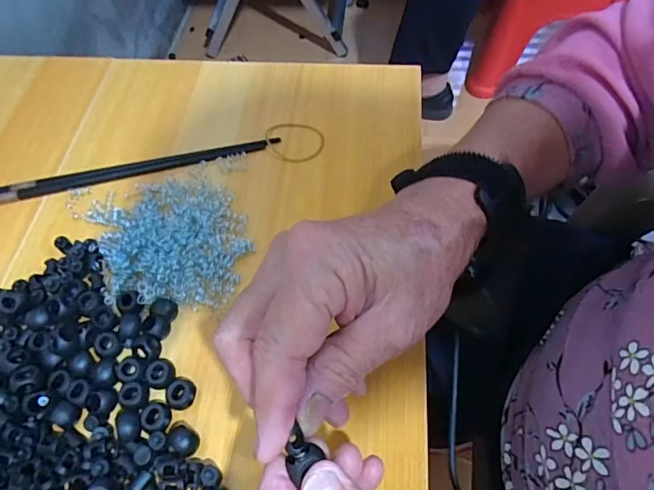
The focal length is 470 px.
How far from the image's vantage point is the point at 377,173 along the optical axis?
0.376 meters

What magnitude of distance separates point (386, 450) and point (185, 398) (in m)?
0.122

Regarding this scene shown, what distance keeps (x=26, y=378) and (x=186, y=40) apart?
1296 millimetres

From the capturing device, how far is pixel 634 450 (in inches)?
9.29

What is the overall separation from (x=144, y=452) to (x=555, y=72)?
321mm

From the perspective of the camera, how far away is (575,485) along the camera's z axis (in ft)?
0.887

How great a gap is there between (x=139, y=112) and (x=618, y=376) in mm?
419

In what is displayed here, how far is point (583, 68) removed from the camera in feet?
0.918

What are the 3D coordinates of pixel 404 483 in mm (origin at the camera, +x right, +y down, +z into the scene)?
(42, 131, 261)

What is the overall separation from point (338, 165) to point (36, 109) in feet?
0.985

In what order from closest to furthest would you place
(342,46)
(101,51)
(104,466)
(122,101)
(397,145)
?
(104,466) → (397,145) → (122,101) → (101,51) → (342,46)

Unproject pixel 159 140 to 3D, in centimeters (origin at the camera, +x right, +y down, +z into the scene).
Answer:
(-14.8, -9.2, 40.8)

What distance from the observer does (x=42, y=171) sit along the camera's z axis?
406mm

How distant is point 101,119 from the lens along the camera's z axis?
1.373 feet

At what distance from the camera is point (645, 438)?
232mm

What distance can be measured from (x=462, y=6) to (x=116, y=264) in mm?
787

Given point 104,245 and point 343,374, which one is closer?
point 343,374

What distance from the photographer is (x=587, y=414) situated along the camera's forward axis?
0.280m

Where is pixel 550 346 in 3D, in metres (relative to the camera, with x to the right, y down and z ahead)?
(0.155, 0.071, 0.333)

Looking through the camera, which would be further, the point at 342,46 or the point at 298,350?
the point at 342,46

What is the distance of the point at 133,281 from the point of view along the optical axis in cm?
31.5

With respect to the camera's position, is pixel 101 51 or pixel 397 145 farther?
pixel 101 51

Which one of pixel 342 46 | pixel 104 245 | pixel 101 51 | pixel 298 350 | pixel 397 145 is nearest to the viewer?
pixel 298 350
